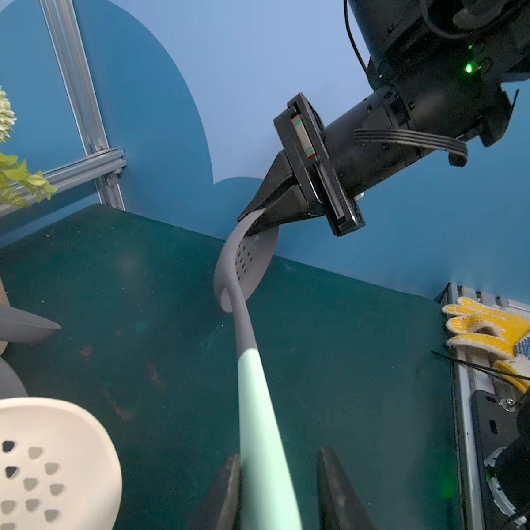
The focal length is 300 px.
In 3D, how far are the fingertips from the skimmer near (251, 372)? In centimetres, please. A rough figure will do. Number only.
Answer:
3
